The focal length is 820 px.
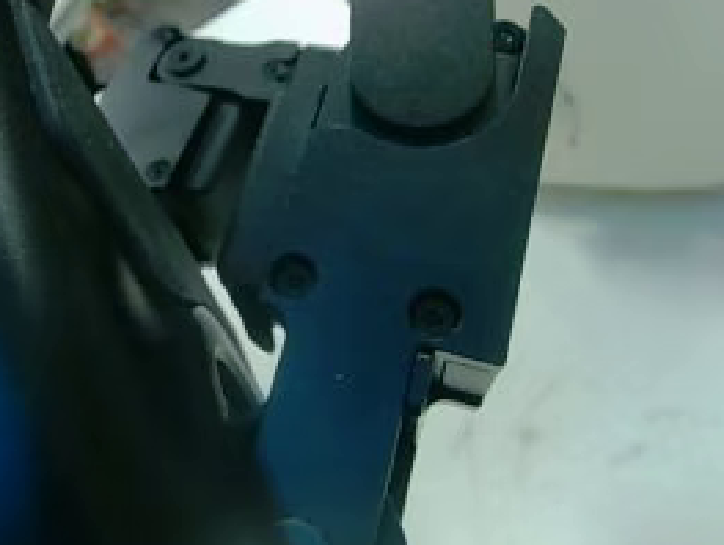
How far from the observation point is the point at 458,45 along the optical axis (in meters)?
0.08

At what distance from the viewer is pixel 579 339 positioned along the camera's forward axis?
0.23 metres

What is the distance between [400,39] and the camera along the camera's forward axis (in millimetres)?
84

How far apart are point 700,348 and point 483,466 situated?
0.193ft

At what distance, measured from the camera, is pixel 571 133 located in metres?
0.22

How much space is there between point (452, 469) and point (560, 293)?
0.190ft

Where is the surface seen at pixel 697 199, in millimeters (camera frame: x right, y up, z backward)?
(91, 21, -236)

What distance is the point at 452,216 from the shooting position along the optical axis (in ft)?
0.26

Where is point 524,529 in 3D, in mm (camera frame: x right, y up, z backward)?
(36, -57, -199)

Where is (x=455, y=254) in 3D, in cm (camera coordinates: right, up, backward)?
(0.9, 0.2, -7.9)

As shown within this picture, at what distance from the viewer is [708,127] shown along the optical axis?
20.6 cm

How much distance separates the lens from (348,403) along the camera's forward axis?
7.6 cm

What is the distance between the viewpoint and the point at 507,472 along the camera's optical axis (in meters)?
0.21

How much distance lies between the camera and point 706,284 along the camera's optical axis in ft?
0.71
